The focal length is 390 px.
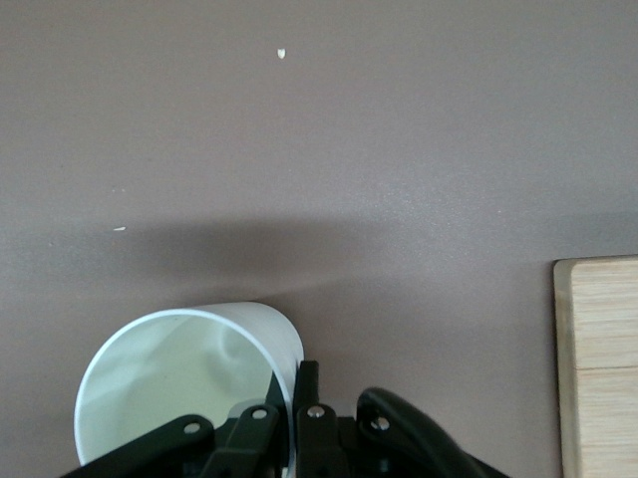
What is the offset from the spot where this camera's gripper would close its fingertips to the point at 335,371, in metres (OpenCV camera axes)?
(0.018, 0.009, 0.038)

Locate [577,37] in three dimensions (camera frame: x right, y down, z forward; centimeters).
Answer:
(13.2, -10.5, 19.7)

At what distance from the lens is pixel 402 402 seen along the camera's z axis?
125 millimetres

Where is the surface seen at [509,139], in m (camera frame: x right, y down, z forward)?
(0.098, -0.052, 0.199)

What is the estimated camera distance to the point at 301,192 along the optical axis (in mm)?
202

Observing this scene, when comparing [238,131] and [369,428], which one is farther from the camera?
[238,131]

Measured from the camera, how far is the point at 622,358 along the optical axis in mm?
183

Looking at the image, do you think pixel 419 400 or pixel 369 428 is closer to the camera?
pixel 369 428

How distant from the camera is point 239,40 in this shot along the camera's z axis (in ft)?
0.66

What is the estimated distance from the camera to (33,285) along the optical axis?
20.5cm

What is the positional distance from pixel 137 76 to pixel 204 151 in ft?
0.18

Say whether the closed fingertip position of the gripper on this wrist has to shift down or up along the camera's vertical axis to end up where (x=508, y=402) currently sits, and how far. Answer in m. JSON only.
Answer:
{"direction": "down", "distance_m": 0.025}

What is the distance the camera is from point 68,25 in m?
0.20

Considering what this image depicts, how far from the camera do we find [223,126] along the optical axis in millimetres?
202

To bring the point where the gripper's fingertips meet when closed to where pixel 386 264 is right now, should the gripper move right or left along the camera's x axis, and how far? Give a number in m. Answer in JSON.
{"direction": "right", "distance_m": 0.045}

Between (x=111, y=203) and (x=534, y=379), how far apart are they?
0.24 m

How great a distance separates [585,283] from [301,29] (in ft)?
0.62

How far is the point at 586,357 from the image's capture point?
0.601ft

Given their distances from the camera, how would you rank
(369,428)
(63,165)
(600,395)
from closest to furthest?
(369,428)
(600,395)
(63,165)

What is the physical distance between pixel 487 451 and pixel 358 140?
176mm

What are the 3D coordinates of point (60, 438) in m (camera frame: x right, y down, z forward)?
(-0.140, 0.106, 0.205)

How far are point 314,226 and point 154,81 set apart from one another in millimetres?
115

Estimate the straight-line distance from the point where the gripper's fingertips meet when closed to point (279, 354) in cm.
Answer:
2.5

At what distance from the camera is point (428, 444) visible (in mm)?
99

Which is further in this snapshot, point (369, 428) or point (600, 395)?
point (600, 395)

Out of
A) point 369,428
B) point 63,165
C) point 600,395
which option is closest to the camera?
point 369,428

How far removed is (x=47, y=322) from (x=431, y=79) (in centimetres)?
24.1
